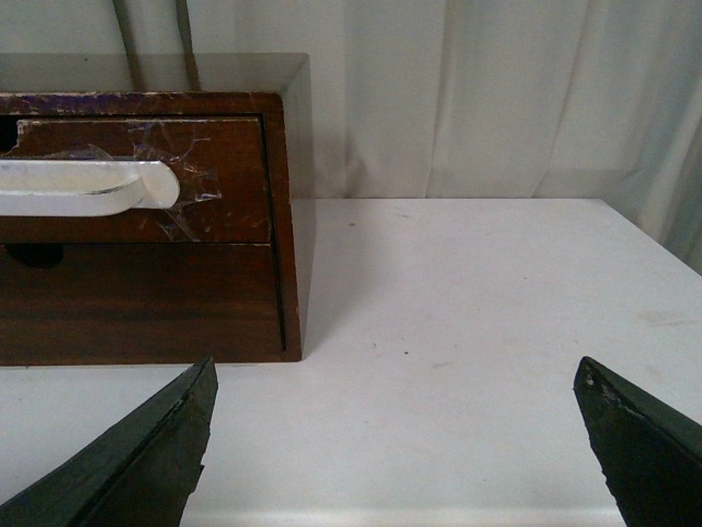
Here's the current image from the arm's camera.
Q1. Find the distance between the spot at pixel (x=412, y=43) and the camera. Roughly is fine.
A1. ~21 inches

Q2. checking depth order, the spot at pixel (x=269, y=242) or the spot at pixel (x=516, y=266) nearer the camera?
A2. The spot at pixel (x=269, y=242)

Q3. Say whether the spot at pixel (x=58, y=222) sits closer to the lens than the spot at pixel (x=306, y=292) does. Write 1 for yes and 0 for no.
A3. 1

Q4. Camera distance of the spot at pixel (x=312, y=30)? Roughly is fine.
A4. ~21 inches

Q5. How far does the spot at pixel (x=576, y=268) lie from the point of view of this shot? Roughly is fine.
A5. ~20 inches

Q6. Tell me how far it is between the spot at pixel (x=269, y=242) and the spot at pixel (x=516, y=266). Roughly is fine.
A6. ~13 inches

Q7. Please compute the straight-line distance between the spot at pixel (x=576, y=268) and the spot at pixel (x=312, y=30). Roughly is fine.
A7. ~17 inches

